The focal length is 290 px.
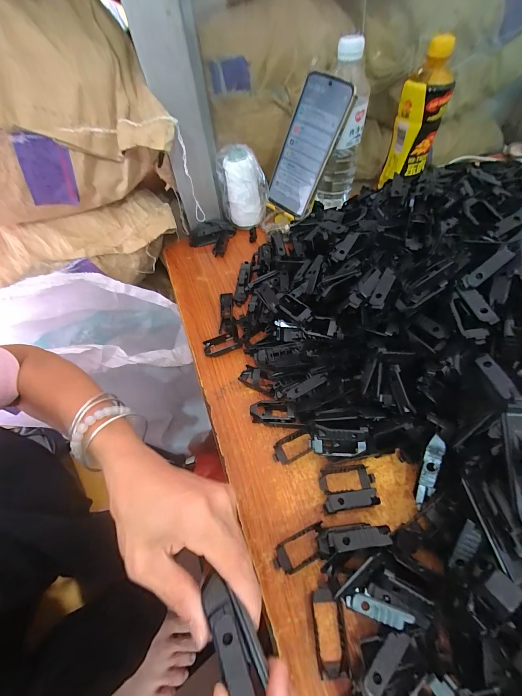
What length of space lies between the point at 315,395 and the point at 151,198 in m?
0.432

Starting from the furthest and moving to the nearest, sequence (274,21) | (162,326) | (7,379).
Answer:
(162,326) > (274,21) > (7,379)

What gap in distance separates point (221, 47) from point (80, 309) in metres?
0.471

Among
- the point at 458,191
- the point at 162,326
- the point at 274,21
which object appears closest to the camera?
the point at 458,191

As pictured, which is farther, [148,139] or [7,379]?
[148,139]

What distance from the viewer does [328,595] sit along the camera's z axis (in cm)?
22.4

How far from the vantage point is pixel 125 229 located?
474 millimetres

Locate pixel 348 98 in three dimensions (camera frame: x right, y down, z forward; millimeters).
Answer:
(111, -315, 362)

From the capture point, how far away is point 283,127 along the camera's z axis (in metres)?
0.489

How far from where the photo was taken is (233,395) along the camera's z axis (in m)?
0.330

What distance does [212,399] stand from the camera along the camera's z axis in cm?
32.5

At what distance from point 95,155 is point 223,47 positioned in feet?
0.911

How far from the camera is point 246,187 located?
0.446 meters

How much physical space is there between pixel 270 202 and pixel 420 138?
0.255 metres

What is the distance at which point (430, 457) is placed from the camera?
0.787ft

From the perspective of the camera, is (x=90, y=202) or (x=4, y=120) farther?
(x=90, y=202)

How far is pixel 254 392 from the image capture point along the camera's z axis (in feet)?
1.081

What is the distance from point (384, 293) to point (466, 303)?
2.59 inches

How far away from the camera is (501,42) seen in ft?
1.678

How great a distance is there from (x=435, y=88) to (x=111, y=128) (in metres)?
0.451

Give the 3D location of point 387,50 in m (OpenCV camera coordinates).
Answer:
(0.208, -0.489, 0.470)

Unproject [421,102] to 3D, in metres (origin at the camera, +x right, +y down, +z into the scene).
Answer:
(0.233, -0.358, 0.416)

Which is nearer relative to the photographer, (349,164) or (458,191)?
(458,191)
